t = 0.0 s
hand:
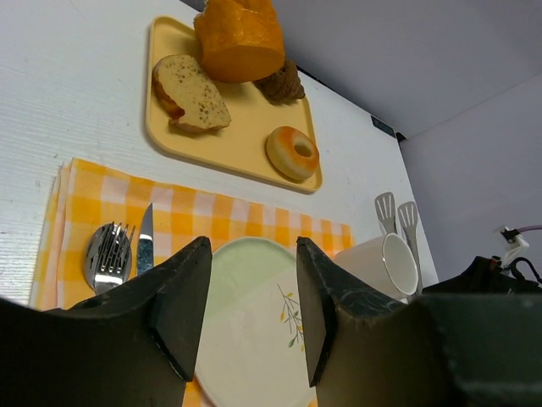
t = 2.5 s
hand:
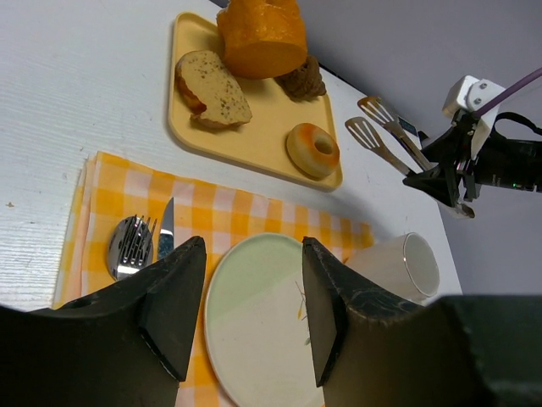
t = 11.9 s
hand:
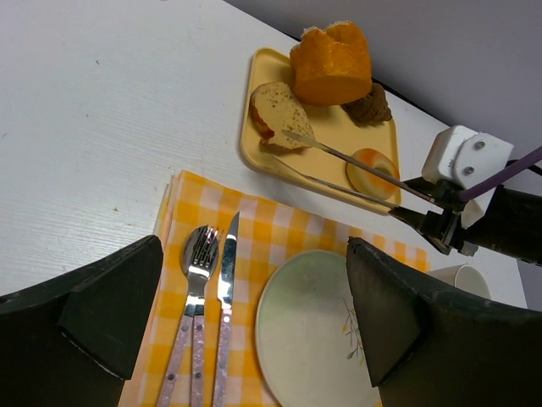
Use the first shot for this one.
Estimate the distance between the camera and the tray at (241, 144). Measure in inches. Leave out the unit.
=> 19.2
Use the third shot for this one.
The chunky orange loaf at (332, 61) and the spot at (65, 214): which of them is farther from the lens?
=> chunky orange loaf at (332, 61)
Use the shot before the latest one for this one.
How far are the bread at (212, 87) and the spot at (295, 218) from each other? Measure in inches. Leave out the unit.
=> 8.0
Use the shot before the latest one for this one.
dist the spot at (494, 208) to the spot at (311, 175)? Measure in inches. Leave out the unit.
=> 20.2
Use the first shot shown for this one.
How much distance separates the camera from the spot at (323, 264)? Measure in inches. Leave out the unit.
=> 4.1
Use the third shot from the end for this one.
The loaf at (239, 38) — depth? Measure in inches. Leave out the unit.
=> 16.1
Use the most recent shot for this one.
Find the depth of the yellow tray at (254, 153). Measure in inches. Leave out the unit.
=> 18.4
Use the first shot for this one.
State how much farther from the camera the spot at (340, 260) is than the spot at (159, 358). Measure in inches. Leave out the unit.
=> 15.7
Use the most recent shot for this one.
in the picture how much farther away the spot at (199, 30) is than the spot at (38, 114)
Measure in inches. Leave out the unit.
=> 5.6
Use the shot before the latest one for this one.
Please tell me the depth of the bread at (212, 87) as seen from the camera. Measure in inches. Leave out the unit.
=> 16.8
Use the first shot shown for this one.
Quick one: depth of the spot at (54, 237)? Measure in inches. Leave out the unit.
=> 11.4
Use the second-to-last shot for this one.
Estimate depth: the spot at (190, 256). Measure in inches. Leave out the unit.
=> 4.7
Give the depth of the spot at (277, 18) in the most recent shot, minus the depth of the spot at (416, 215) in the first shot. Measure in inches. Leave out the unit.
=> -8.2
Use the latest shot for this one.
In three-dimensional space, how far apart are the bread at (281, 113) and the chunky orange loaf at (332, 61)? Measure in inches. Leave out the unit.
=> 3.8
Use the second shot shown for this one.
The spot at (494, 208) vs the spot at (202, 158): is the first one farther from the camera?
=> Yes
